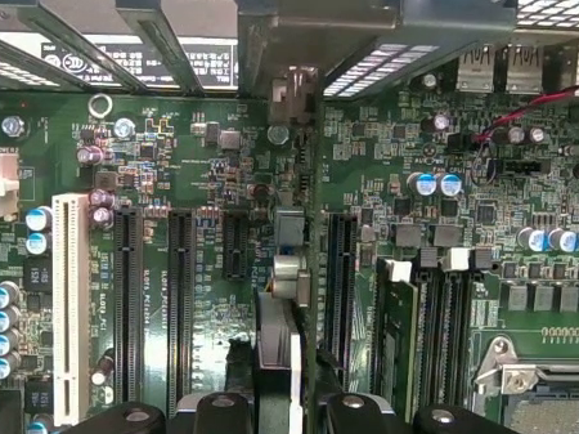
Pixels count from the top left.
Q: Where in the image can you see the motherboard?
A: (x=488, y=213)
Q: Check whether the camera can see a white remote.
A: no
